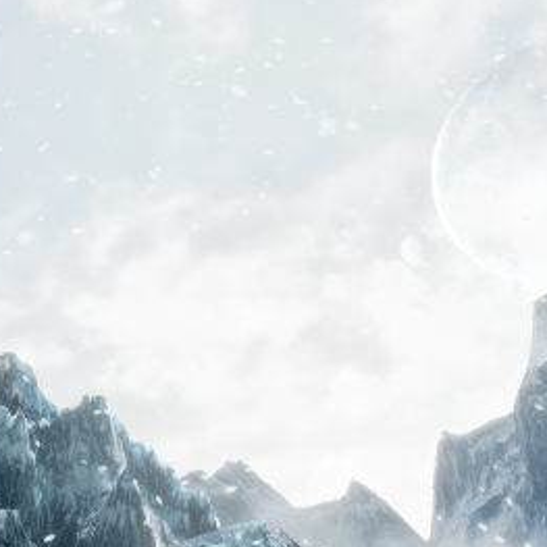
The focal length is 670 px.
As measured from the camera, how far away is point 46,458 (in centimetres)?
2923

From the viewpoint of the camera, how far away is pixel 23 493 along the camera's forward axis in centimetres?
2691

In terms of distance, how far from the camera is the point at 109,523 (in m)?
25.7

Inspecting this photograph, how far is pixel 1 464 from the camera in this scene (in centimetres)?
2761

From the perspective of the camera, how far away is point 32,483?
1081 inches

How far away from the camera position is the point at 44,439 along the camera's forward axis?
98.4 feet

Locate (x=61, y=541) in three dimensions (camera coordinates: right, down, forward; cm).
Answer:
(-797, 975, 2640)

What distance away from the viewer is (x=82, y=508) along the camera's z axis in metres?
27.8

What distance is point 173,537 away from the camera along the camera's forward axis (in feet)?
100

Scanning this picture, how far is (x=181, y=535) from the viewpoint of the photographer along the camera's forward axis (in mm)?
30814
